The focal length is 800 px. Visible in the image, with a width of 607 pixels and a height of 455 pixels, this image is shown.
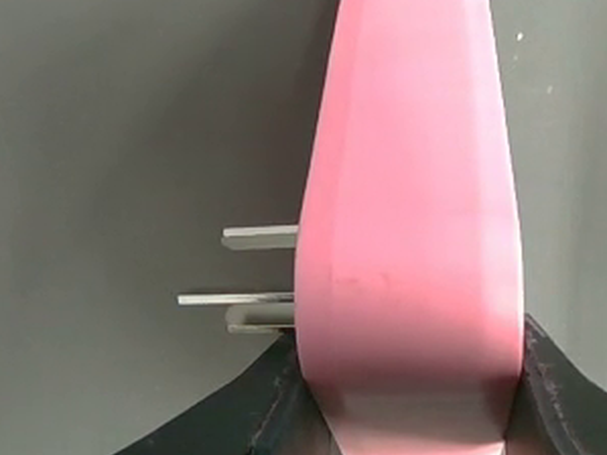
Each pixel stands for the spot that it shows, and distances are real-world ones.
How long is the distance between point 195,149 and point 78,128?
0.087 feet

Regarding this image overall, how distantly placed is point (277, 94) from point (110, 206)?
49 millimetres

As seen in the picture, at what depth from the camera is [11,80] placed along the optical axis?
16.6 cm

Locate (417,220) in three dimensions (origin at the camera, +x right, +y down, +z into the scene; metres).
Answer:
(0.015, -0.001, 0.101)

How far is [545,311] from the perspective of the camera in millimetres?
254

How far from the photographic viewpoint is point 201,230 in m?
0.189

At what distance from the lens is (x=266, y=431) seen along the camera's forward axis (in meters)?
0.092

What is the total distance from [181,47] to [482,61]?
8.2 cm

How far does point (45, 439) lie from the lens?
17.4 cm

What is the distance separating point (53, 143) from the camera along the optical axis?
0.171m

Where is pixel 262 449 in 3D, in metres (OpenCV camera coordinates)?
(-0.004, 0.024, 0.087)

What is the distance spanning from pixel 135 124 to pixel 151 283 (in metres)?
0.035

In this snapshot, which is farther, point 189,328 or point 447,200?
point 189,328

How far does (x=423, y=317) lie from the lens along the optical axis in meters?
0.096

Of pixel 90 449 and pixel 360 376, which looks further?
pixel 90 449

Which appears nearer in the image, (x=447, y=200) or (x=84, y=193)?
(x=447, y=200)

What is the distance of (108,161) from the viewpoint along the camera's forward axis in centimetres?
17.7

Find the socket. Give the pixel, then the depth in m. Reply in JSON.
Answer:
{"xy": [411, 210], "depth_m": 0.102}
